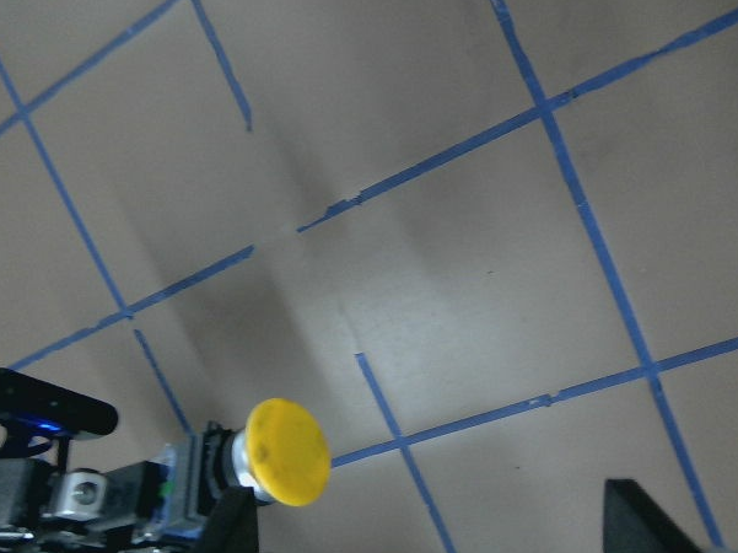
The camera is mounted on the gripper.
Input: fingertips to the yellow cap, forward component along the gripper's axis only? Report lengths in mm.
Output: roughly 204 millimetres
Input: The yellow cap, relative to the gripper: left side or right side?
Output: left
